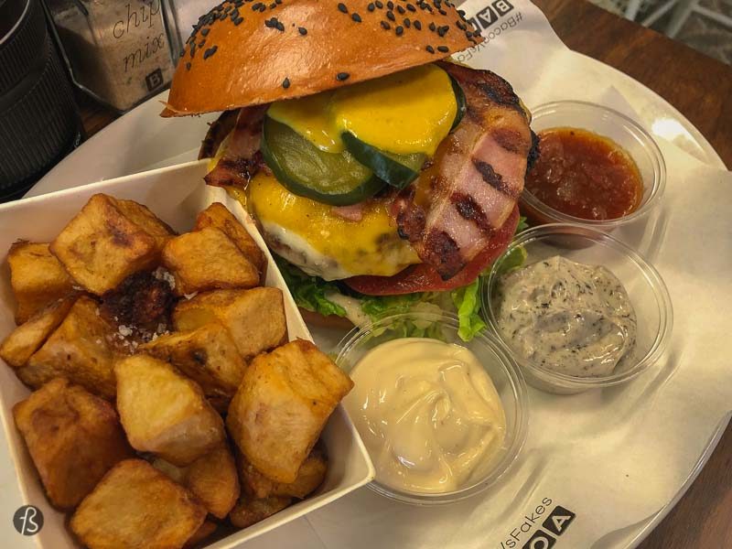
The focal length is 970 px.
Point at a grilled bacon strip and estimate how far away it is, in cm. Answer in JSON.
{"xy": [468, 176], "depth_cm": 32.0}
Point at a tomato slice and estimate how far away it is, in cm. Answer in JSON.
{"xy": [431, 275], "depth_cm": 33.6}
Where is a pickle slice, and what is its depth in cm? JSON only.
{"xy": [316, 168], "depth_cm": 30.7}
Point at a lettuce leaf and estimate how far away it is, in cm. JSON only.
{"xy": [404, 303], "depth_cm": 34.7}
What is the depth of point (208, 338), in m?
0.272
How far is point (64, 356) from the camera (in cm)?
27.5
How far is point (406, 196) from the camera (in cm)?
31.8
